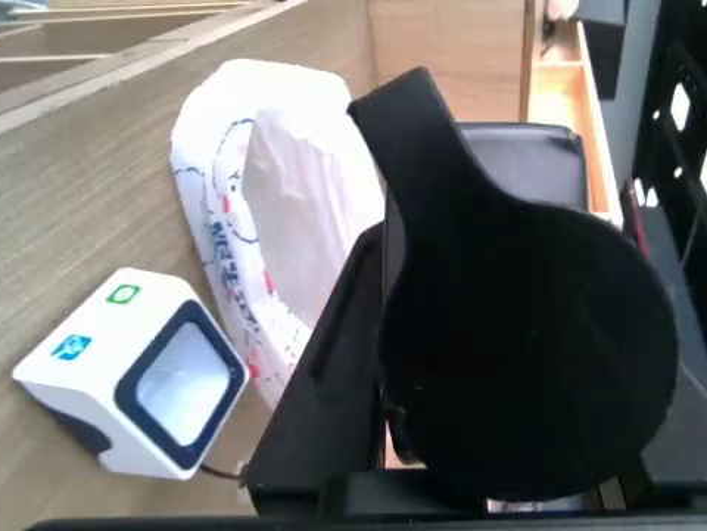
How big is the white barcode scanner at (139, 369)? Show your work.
Real size ≈ 12.5 cm
Edges: (77, 308), (213, 441)
Size in pixels = √((213 − 77)² + (441 − 308)²) = 190 px
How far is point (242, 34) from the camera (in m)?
0.45
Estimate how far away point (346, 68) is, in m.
0.70
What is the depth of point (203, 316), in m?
0.34
